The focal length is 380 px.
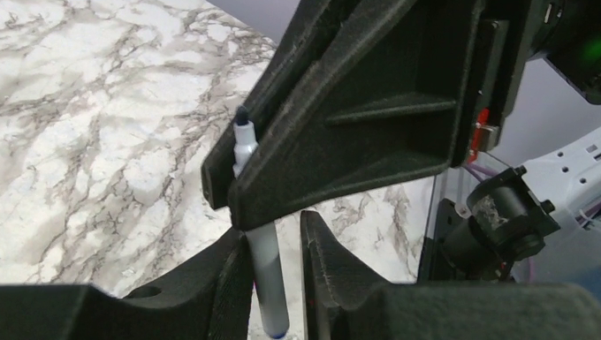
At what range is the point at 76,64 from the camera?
47.9 centimetres

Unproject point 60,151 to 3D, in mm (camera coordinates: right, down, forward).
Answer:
(-248, -19, 392)

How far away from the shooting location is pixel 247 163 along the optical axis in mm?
101

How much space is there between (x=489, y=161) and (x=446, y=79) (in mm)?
666

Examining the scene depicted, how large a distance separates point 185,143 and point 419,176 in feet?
1.248

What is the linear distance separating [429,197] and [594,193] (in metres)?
0.227

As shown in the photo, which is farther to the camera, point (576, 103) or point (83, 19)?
point (576, 103)

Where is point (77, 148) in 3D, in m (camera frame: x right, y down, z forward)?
(-0.236, -0.022, 0.402)

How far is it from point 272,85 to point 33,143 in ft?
1.254

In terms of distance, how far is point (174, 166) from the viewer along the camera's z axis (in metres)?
0.436

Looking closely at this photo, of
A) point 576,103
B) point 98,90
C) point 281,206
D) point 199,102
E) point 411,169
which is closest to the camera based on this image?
point 281,206

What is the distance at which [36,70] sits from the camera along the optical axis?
44.8 cm

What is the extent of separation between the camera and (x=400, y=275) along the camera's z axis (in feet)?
1.513

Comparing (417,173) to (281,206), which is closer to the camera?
(281,206)

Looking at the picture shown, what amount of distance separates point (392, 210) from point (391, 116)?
429 millimetres

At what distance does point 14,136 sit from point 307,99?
40.6 centimetres

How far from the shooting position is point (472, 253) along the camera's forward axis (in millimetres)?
466

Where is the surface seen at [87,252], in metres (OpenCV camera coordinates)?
(-0.191, 0.074, 0.339)

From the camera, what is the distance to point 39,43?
47.6 cm

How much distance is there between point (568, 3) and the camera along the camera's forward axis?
0.536 feet

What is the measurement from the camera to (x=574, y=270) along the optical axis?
59.7 cm

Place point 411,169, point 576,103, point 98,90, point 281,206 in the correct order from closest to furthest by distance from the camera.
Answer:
point 281,206 < point 411,169 < point 98,90 < point 576,103
